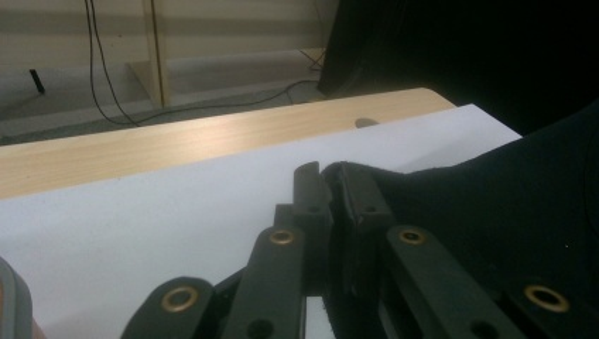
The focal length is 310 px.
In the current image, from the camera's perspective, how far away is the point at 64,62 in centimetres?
110.3

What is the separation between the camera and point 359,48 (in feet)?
4.753

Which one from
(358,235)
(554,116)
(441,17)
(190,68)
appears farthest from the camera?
(190,68)

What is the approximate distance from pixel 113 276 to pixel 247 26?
1.451 meters

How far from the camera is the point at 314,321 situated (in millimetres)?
229

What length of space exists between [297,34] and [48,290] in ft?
5.418

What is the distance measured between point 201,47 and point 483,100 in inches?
47.56

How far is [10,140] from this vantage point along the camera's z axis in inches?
44.45

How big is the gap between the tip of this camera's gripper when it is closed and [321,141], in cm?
28.7

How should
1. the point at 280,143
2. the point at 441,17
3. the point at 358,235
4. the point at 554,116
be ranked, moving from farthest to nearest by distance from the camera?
1. the point at 441,17
2. the point at 554,116
3. the point at 280,143
4. the point at 358,235

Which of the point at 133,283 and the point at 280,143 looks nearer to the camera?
the point at 133,283

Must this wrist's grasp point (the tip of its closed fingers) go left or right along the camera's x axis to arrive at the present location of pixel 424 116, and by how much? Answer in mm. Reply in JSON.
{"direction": "right", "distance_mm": 198}

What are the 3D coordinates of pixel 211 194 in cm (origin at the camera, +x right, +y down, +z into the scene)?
(-8.6, 2.4, 29.7)

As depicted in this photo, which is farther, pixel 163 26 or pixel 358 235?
pixel 163 26

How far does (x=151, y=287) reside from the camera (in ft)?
0.729

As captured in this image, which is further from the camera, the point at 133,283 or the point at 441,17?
the point at 441,17

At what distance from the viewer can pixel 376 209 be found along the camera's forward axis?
0.259 ft

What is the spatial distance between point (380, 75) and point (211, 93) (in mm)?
886

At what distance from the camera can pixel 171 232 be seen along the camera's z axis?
0.848 feet

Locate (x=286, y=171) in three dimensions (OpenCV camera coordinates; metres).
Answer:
(-0.016, 0.003, 0.342)

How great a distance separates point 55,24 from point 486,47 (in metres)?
1.510

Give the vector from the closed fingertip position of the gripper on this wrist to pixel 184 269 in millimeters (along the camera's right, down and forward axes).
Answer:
(-99, 70, 123)

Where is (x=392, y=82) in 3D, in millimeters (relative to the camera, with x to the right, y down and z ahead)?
(449, -424, 1498)

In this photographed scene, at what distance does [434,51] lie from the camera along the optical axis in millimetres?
1283

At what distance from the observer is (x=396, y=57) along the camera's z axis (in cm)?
144.4

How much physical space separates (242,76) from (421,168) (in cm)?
163.7

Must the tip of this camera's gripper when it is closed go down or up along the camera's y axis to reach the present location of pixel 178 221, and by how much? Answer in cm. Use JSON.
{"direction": "down", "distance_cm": 3.8}
